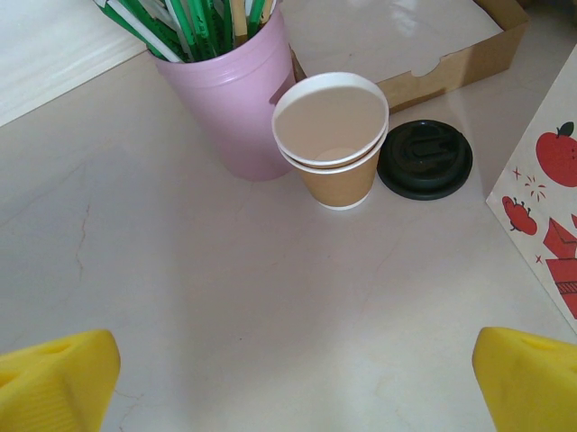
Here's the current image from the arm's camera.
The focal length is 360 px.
Measured from the camera, the lidless tan paper cup located at 332,135 is 292 mm away.
The photo places the loose round black plastic lid located at 425,158 at a depth of 329 mm.
The distance from the loose round black plastic lid located at 425,158 to the surface at 404,151 is 21 mm.
The depth of the surface at 203,328 is 325 mm.
The estimated distance from the lidless tan paper cup located at 332,135 to the surface at 291,288 is 140 mm.
Taking depth into account, the surface at 217,306 and the surface at 203,328 are 23 mm apart.
Seen from the camera, the surface at 265,299 lies at a depth of 324 mm.
From where the picture was taken, the surface at 404,151 is about 339 mm away.
